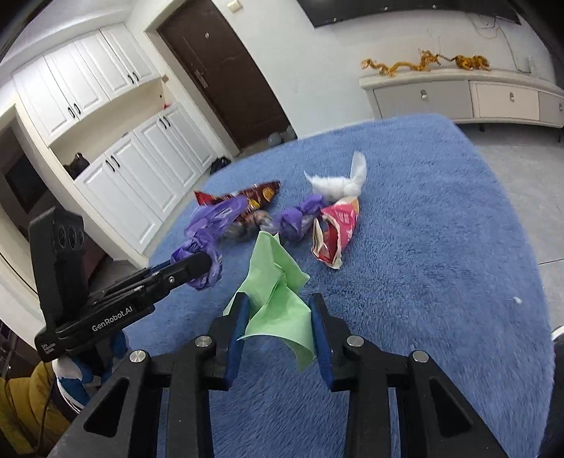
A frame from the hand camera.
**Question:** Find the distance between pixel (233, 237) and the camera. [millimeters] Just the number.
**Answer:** 292

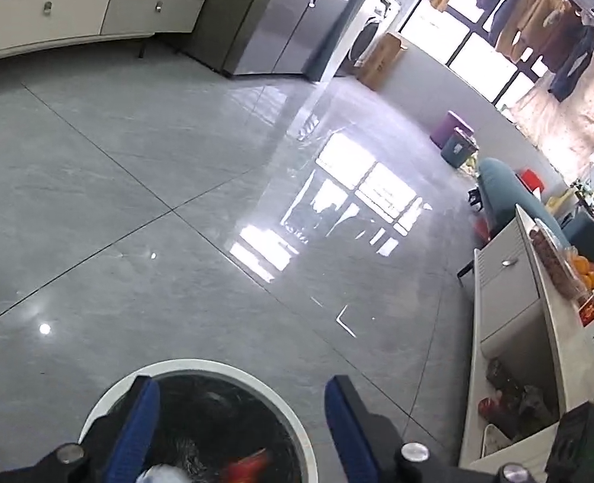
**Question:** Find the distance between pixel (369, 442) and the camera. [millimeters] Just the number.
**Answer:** 82

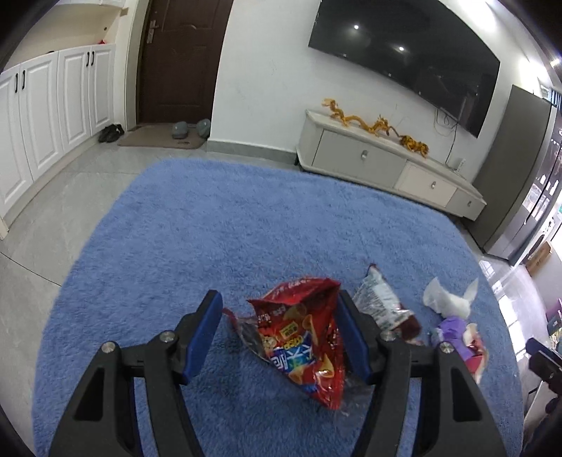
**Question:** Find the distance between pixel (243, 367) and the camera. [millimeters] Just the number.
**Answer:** 116

